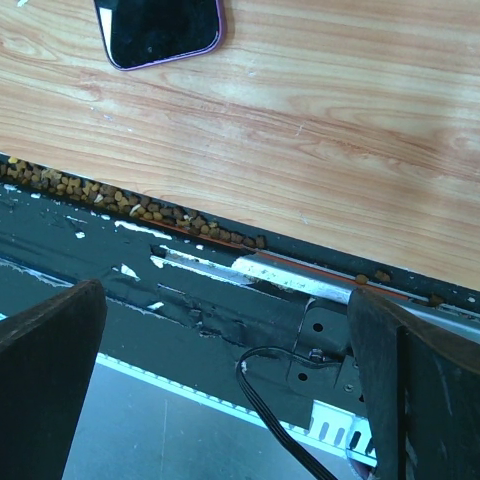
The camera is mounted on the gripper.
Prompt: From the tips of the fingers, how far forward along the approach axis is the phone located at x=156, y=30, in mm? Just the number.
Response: 148

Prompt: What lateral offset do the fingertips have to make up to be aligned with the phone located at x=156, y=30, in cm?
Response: left 4.0

